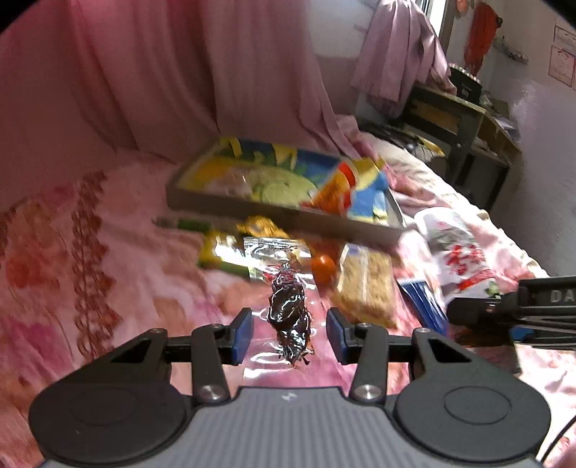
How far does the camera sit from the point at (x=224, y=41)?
44.5 cm.
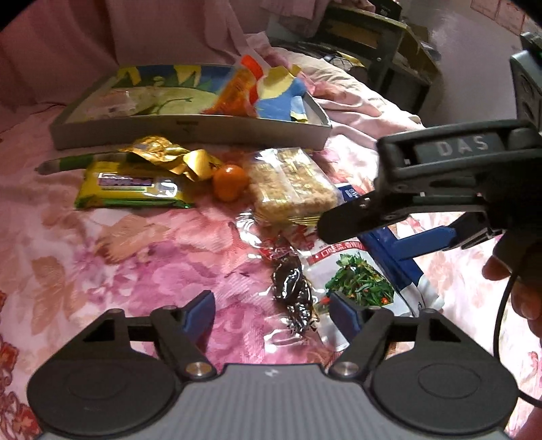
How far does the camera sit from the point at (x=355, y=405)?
4.6 cm.
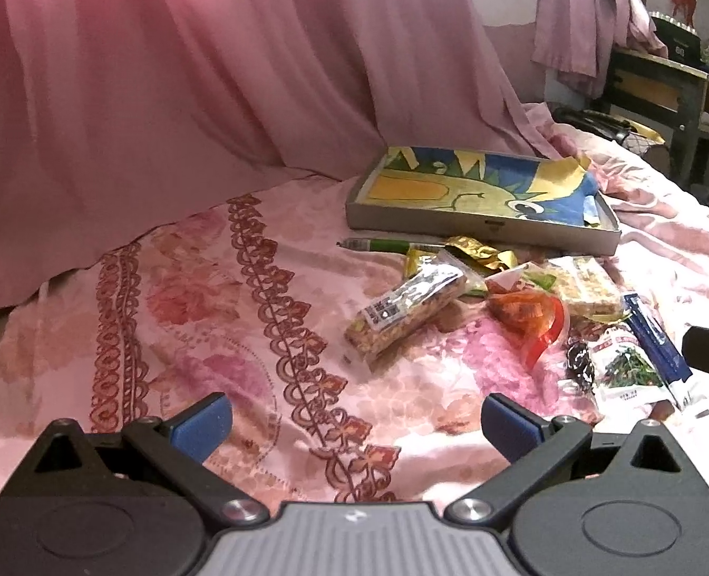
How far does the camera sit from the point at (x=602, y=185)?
57.1 cm.
